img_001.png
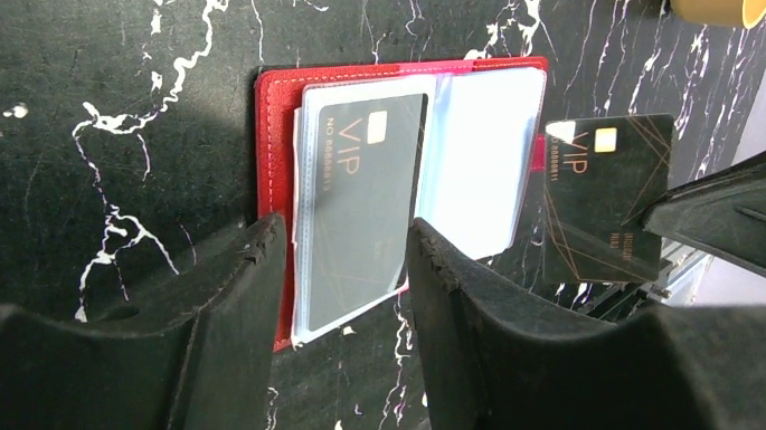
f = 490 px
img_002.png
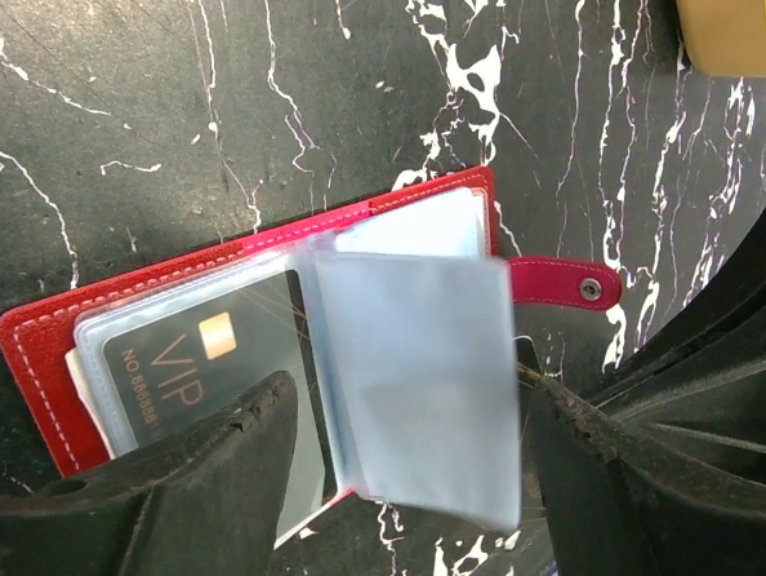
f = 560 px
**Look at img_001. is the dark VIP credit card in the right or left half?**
right

